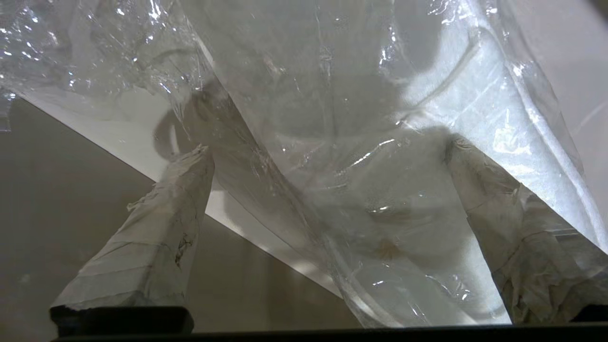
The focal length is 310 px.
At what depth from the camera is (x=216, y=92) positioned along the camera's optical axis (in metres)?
0.150

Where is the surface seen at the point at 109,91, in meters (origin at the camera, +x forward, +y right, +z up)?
(0.153, -0.100, 0.041)

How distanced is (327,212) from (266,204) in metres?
0.040

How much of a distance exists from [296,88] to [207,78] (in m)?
0.044

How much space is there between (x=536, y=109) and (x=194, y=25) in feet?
0.572

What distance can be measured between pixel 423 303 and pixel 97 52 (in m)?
0.217

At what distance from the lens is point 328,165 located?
0.152m

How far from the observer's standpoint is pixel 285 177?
6.08 inches

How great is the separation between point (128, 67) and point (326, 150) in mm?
106

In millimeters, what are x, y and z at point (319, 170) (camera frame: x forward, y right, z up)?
(153, 7, 1)

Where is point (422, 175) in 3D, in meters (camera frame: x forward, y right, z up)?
(0.153, 0.058, -0.002)

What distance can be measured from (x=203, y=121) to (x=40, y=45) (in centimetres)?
7.9

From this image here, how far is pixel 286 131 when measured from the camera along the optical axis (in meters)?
0.151

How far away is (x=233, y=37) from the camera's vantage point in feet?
0.463

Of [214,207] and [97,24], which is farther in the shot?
[214,207]

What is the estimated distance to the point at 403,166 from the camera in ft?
0.496

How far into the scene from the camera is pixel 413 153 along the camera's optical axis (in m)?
0.150

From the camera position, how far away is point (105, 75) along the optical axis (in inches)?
5.87

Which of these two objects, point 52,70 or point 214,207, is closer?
point 52,70

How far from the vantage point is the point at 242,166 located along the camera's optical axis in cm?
16.4
